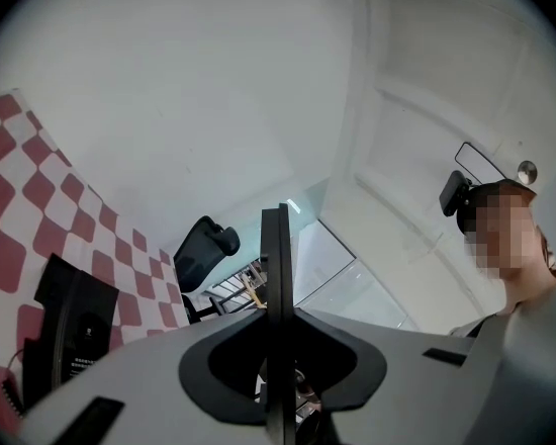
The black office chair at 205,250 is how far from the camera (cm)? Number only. 101.7
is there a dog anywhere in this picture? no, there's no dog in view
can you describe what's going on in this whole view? it's a tilted, wide-angle view of an indoor room with pale walls, with dark gripper parts in the foreground. on the left there's a red and white checkered surface with a black object on it, and a black chair sits further back. on the right is a person with a blurred face wearing a dark device on their head.
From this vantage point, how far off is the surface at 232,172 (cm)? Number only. 113.2
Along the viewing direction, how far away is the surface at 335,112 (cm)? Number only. 120.9
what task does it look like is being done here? not clear, the gripper is just near a checkered surface with a black object on it
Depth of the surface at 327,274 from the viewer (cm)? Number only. 209.8
